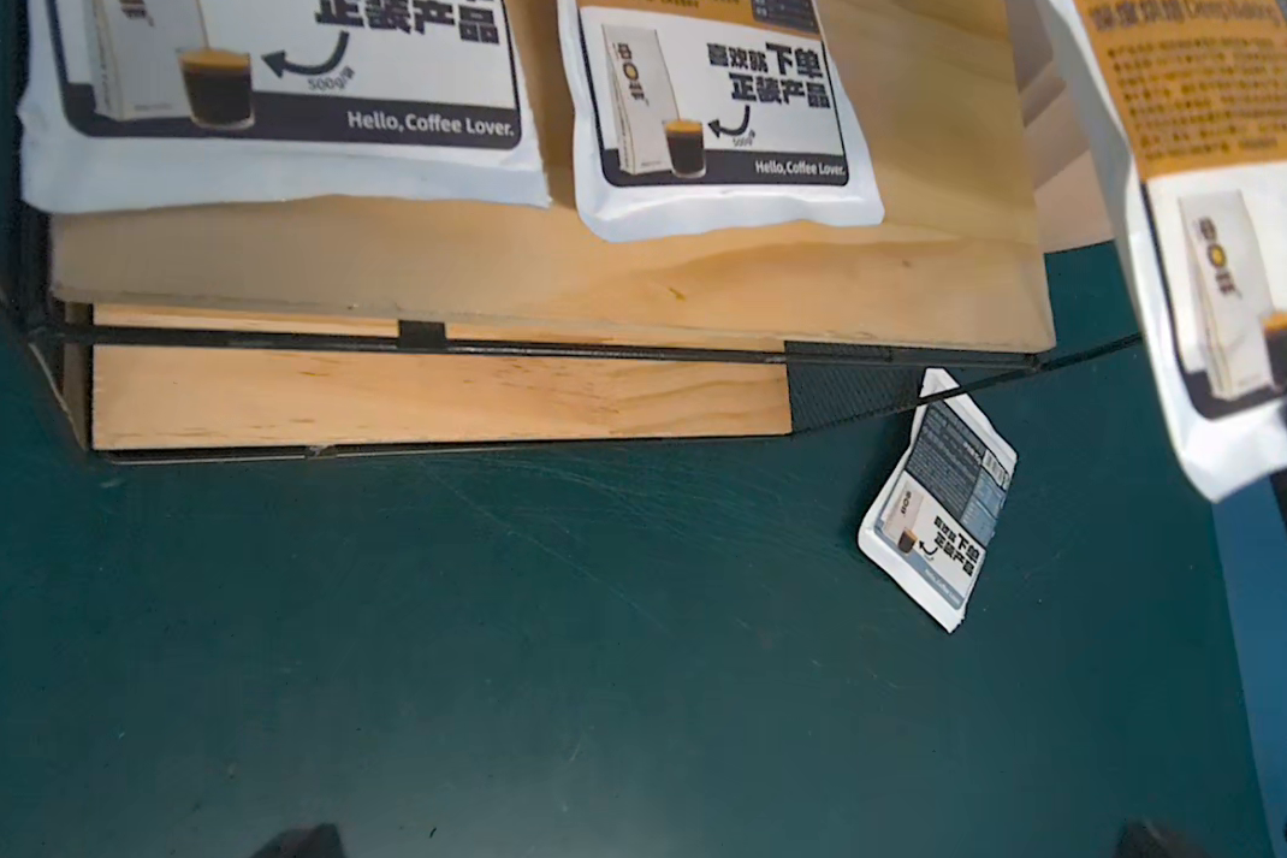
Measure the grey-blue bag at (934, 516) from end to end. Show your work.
True size ≈ 11.4 cm
Endpoints: (904, 590), (980, 409)
Size in the image = √((980 - 904)² + (590 - 409)²) = 196 px
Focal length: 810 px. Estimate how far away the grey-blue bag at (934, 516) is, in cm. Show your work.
Depth = focal length · true size / size in the image = 810 · 11.4 / 196 = 47.1 cm
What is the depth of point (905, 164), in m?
0.260
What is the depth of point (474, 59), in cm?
17.2
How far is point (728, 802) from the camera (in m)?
0.372
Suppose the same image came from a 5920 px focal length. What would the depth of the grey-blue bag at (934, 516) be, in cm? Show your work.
Depth = focal length · true size / size in the image = 5920 · 11.4 / 196 = 344.3 cm
